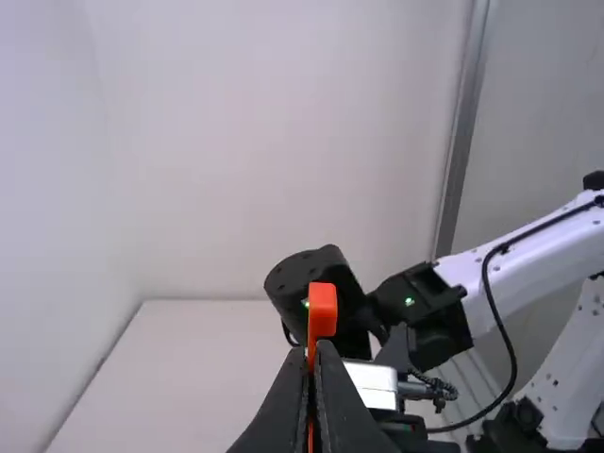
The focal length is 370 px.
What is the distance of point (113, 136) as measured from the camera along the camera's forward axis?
838 millimetres

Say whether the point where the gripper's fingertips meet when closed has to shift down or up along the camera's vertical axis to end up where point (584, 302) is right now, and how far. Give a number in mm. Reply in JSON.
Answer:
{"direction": "down", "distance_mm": 43}

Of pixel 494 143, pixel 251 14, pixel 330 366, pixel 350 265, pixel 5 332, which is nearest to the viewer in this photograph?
pixel 330 366

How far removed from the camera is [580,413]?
413 mm

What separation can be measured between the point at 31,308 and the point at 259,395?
1.363ft

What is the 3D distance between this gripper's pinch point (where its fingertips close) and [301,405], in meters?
0.030

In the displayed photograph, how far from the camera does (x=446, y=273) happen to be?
335 mm

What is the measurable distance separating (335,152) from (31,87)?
1.921 feet

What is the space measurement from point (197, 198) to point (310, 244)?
30.4 cm

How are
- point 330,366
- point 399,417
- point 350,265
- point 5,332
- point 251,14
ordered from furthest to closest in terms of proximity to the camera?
point 350,265, point 251,14, point 5,332, point 399,417, point 330,366

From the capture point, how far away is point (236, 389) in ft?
2.348

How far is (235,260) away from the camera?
97.3 centimetres

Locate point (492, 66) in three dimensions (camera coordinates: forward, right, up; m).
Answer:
(0.776, 0.387, 0.348)

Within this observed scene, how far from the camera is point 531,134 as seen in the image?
2.738ft

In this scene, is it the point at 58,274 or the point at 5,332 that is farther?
the point at 58,274

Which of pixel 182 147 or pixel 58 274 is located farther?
pixel 182 147

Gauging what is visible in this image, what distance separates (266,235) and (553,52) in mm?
756

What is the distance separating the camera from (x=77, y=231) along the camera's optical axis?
714 millimetres

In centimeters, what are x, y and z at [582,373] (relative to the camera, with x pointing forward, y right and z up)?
(39.3, 29.3, -15.4)

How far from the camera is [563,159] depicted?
0.862m

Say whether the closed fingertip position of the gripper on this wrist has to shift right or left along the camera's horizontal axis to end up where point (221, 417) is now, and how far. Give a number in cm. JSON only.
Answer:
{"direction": "left", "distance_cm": 15.9}

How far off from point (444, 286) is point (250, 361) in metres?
0.575

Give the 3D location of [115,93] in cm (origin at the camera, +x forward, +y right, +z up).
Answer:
(80.3, -42.8, 30.0)

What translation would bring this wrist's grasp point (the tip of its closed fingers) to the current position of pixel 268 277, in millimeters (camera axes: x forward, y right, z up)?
(223, -36, -7)

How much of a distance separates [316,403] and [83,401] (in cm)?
78.7

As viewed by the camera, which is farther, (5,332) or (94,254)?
(94,254)

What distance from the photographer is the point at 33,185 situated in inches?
23.32
